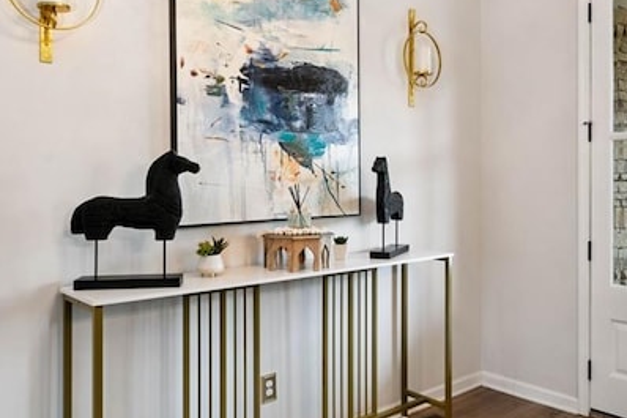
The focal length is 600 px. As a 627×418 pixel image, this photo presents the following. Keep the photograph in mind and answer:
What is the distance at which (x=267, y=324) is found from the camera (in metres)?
2.64

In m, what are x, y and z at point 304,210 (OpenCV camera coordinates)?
(-0.03, 0.01, 2.71)

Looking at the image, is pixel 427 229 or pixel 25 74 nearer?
pixel 25 74

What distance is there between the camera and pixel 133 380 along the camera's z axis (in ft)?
7.56

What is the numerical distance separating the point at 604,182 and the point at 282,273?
1.78 metres

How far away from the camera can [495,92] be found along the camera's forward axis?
11.4 feet

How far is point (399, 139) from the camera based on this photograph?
315 cm

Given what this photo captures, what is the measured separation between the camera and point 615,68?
291 centimetres

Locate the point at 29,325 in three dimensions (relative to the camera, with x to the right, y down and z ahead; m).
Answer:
(-0.94, 0.38, 2.09)

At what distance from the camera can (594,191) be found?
3.00 m

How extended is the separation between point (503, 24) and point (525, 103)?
50cm

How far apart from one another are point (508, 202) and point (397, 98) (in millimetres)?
931

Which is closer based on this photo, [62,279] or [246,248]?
[62,279]

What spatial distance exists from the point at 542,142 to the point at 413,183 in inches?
30.1

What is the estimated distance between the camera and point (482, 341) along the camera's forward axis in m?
3.59

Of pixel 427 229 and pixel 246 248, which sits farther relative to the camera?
pixel 427 229

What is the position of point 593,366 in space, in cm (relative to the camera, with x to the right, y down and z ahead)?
(147, 83, 305)

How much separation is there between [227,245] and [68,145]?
0.69 metres

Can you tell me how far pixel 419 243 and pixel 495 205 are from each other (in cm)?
58

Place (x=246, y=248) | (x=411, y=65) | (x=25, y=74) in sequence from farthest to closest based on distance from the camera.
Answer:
1. (x=411, y=65)
2. (x=246, y=248)
3. (x=25, y=74)

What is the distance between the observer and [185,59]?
234cm

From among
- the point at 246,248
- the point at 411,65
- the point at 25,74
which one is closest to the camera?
the point at 25,74

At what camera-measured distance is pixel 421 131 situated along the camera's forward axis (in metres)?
3.24
